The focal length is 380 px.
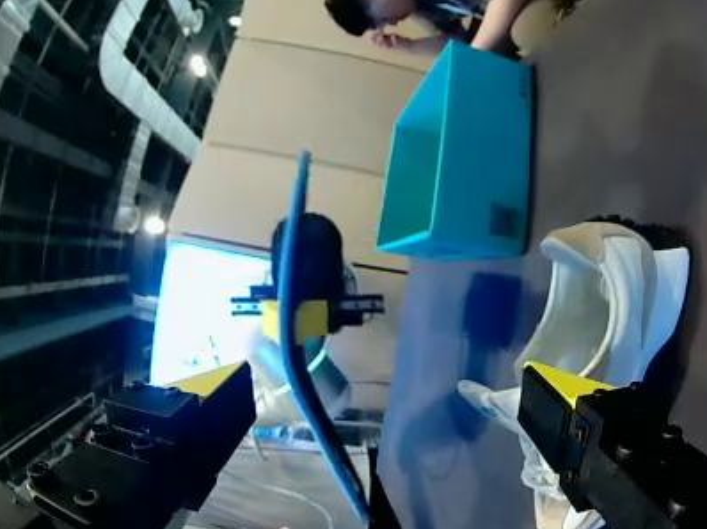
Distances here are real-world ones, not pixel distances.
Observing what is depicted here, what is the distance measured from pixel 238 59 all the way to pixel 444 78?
218.4 cm

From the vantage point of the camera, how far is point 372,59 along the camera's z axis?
2.317 m

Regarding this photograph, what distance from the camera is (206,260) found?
1.917 m

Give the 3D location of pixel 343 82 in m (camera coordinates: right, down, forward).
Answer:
(-0.084, -1.219, 2.311)

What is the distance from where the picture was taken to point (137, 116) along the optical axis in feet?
14.507

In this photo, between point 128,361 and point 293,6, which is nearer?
point 293,6

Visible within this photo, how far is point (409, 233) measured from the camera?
0.824m

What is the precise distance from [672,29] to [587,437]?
0.385 metres

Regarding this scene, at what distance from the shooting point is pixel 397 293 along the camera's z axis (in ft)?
7.093

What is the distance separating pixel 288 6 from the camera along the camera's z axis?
7.020 feet

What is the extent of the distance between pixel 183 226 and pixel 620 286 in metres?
2.158

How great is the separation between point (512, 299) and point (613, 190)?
0.725 feet

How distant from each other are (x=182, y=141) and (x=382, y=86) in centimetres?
428.5

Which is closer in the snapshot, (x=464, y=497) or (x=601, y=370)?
(x=601, y=370)

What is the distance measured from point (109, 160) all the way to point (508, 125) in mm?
5387

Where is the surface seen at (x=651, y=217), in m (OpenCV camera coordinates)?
(0.264, -0.037, 0.255)

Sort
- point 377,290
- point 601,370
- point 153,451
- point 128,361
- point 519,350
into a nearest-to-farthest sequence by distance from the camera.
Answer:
point 153,451 → point 601,370 → point 519,350 → point 377,290 → point 128,361

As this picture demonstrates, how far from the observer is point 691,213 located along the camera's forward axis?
20.7 centimetres

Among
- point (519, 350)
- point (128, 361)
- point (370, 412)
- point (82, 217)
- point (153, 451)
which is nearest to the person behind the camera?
point (153, 451)

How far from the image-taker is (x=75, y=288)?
414.5 cm

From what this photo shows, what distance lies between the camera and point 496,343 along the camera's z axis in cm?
51.1

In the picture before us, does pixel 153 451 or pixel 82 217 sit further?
pixel 82 217

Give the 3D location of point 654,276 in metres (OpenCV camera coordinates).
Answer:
(0.219, 0.014, 0.210)
